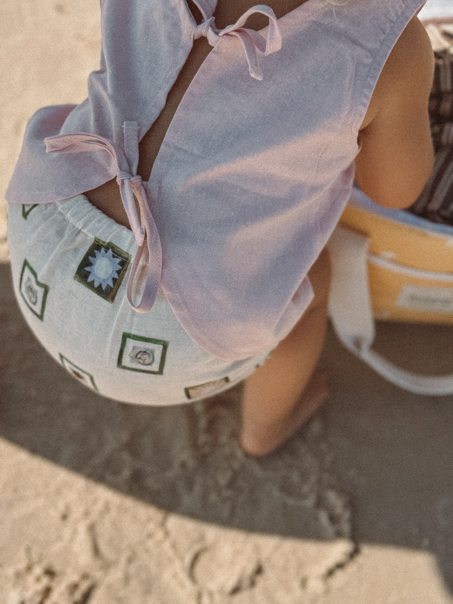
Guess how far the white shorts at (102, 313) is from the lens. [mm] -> 717 millimeters
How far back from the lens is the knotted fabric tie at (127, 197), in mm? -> 673 millimeters
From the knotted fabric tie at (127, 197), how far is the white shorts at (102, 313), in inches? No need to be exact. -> 4 inches
